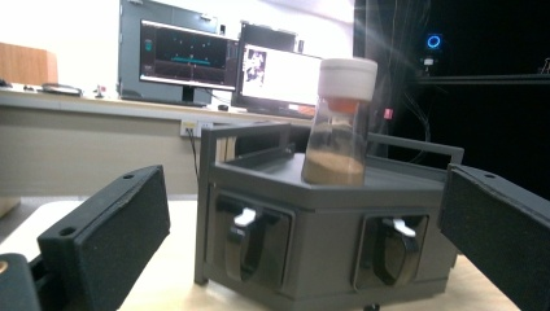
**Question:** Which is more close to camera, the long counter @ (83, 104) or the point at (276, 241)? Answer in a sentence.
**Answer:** That's the point at (276, 241).

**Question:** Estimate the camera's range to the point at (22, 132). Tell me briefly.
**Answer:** Estimated at 125.5 centimetres.

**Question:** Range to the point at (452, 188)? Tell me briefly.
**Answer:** Maybe 8.9 centimetres.

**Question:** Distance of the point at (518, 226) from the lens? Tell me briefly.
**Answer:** 6.8 centimetres, roughly.

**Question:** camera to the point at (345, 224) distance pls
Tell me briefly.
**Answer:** Estimated at 24.5 centimetres.

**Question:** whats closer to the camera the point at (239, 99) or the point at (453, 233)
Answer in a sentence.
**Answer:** I'd say the point at (453, 233).

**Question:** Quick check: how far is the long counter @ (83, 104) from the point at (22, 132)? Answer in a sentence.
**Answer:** My estimate is 27.9 centimetres.

